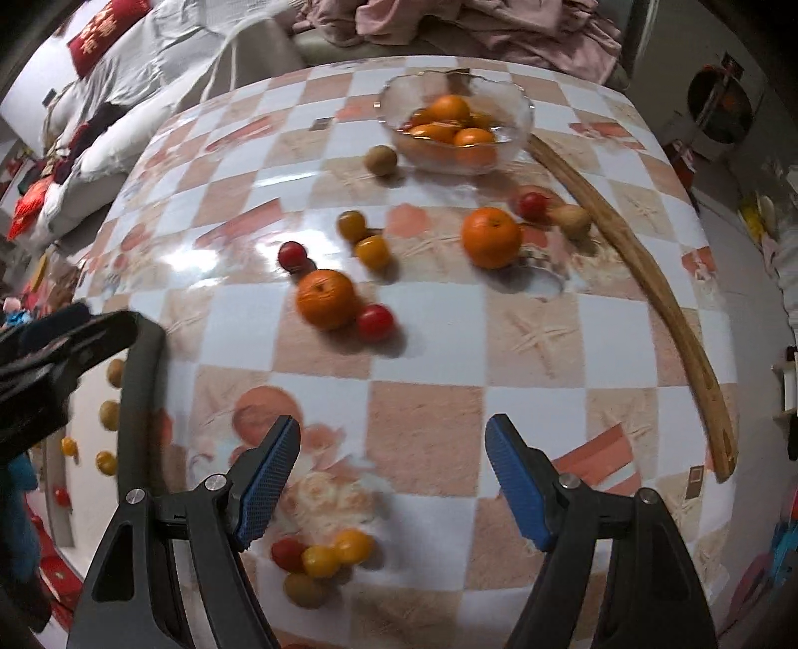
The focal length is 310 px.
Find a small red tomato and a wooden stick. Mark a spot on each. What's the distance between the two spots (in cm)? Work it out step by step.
Small red tomato: pixel (375, 321), depth: about 16.8 cm
Wooden stick: pixel (616, 230), depth: about 17.3 cm
Offset in the image plane: about 19.1 cm
Depth offset = 17.3 - 16.8 = 0.5 cm
Straight-line distance = sqrt(offset in the image plane^2 + depth offset^2) = sqrt(19.1^2 + 0.5^2) = 19.1 cm
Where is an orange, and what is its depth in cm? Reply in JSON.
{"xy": [489, 233], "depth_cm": 16.3}
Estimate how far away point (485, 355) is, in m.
0.173
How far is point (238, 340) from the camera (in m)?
0.195
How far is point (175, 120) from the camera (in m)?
0.335
